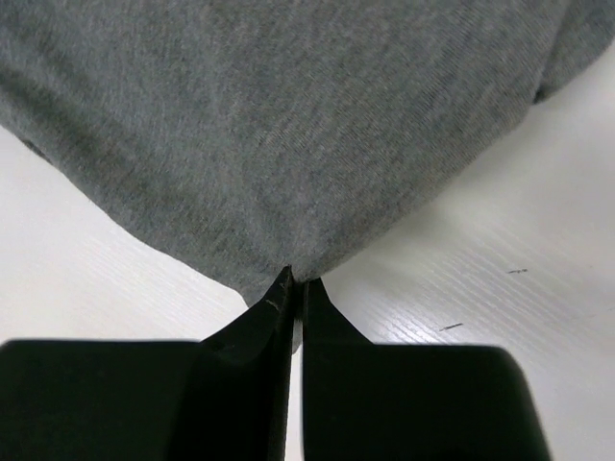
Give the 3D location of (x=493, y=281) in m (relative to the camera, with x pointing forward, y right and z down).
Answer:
(0.156, 0.074, 0.023)

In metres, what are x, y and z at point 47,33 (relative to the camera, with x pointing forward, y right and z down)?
(0.155, -0.112, -0.081)

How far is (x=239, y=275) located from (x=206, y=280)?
1.39 inches

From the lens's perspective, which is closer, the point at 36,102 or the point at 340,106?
the point at 340,106

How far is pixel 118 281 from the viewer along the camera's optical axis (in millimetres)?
201

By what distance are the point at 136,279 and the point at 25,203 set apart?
0.074 m

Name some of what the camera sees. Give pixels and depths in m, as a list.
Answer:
- shorts [288, 124]: 0.138 m

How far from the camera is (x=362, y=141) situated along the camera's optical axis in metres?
0.133

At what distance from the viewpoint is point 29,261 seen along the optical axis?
212 mm

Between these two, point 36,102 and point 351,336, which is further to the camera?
point 36,102

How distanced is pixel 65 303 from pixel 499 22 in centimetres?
24.8

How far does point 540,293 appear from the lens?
0.153 meters

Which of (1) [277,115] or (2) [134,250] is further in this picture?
(2) [134,250]

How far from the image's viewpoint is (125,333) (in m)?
0.210

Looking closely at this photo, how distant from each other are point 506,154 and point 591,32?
44mm

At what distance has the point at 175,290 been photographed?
19.4 cm

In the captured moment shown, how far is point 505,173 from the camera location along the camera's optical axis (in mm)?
144

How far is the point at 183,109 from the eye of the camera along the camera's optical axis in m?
0.152
